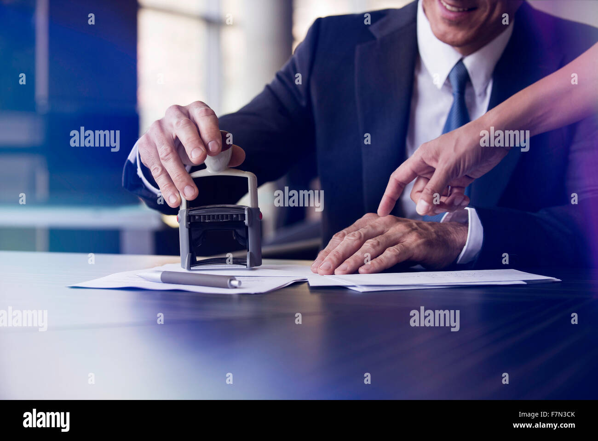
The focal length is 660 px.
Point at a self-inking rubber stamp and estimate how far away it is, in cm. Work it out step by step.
Pixel: (221, 219)
Opposite edges: (214, 263), (232, 149)
Apparent span = √((232 − 214)² + (263 − 149)²) = 115 px
Actual span ≈ 13.1 cm
Distance from the camera = focal length × actual span / apparent span = 660 × 13.1 / 115 = 75.2 cm
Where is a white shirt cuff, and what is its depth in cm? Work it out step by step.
Pixel: (141, 172)
Opposite edges: (129, 154), (161, 191)
Apparent span = √((161 − 129)² + (191 − 154)²) = 49 px
Actual span ≈ 6.7 cm
Distance from the camera = focal length × actual span / apparent span = 660 × 6.7 / 49 = 90.2 cm
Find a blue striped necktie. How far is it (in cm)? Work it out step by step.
Pixel: (456, 112)
Opposite edges: (439, 221), (462, 59)
Apparent span = √((462 − 439)² + (221 − 59)²) = 164 px
Actual span ≈ 25.7 cm
Distance from the camera = focal length × actual span / apparent span = 660 × 25.7 / 164 = 103.4 cm
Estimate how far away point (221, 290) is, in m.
0.638
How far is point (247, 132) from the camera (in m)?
1.112
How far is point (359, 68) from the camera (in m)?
1.134
